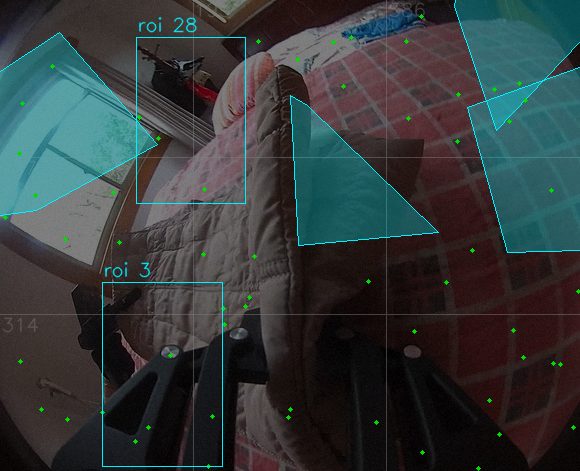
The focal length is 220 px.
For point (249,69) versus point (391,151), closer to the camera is point (391,151).
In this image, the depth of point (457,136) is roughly 12.5 cm.
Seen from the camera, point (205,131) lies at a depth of 169.3 cm.
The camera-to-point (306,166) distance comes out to 9.9 cm.
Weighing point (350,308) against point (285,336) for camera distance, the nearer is point (285,336).
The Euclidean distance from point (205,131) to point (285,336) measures 202.8 cm.
